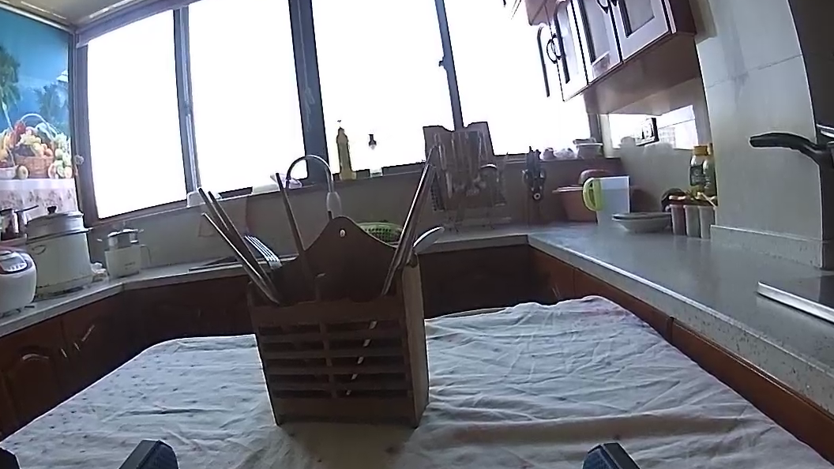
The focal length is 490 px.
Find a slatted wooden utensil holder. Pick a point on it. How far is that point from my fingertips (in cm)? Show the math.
Where the fingertips would meet: pixel (380, 437), depth ≈ 12.9 cm
Slatted wooden utensil holder: pixel (347, 354), depth ≈ 41.5 cm
Ahead = object depth - fingertip depth = 41.5 - 12.9 = 28.6 cm
Right of the fingertips ≈ -2.6 cm
Down from the fingertips ≈ 0.7 cm
Distance = √(ahead² + right² + down²) = √(28.6² + (-2.6)² + 0.7²) = 28.7 cm
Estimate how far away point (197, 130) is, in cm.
221.7
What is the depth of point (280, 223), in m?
2.030
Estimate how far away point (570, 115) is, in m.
1.968
